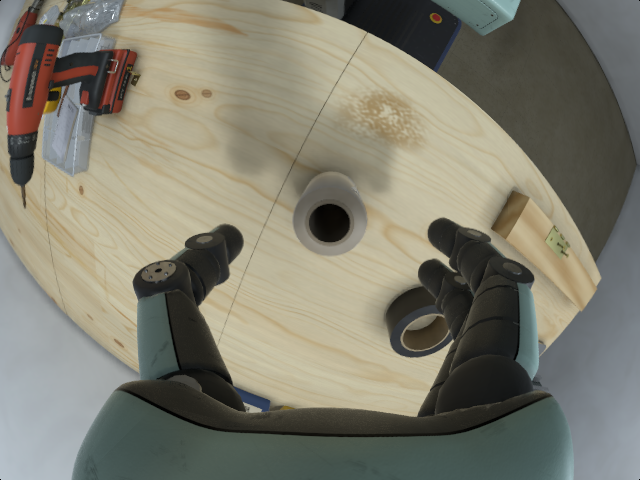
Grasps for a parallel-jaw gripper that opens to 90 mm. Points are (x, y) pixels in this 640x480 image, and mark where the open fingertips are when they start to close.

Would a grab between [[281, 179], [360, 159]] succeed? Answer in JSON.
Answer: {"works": false, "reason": "slips"}

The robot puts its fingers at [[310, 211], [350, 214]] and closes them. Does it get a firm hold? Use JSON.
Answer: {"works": false, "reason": "too_narrow"}

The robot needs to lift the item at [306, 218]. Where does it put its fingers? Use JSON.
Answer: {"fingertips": [[287, 209], [374, 215]]}

